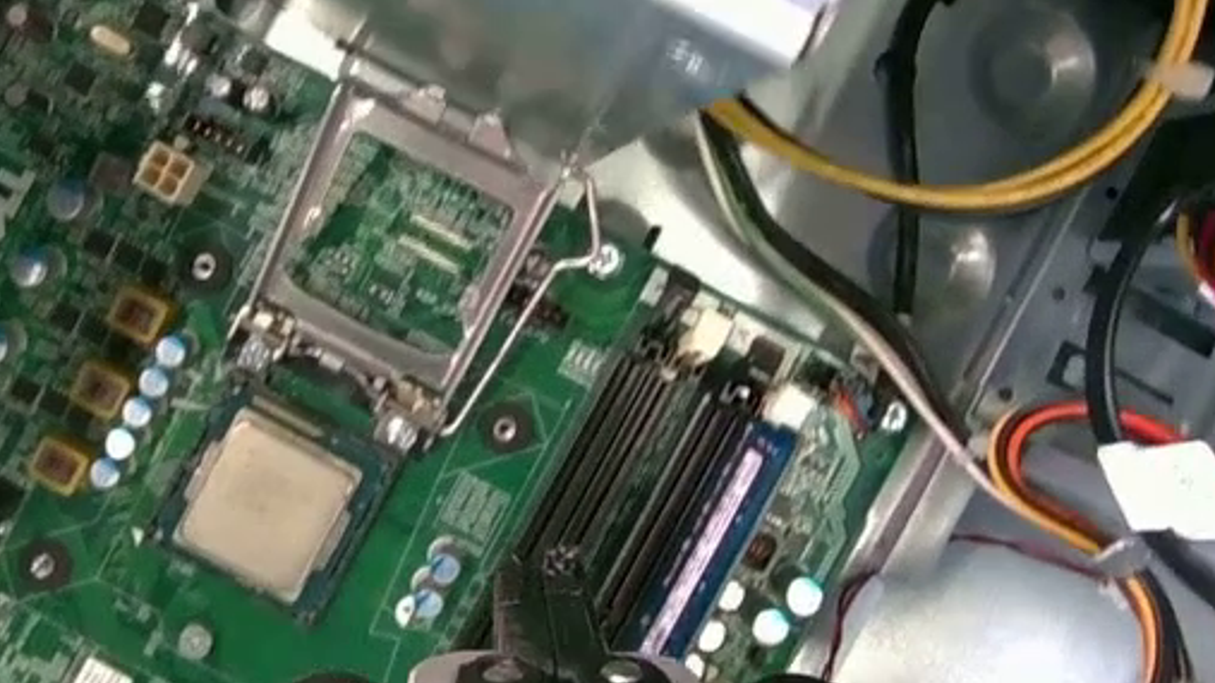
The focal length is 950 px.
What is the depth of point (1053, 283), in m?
0.217
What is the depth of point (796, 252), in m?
0.208
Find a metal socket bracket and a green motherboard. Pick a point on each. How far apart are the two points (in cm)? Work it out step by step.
Metal socket bracket: at (413, 125), depth ≈ 18.3 cm
Green motherboard: at (61, 485), depth ≈ 20.1 cm
Offset in the image plane ≈ 10.7 cm
Depth offset = 20.1 − 18.3 = 1.8 cm
Straight-line distance = √(offset in the image plane² + depth offset²) = √(10.7² + 1.8²) = 10.9 cm
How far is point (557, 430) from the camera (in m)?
0.211
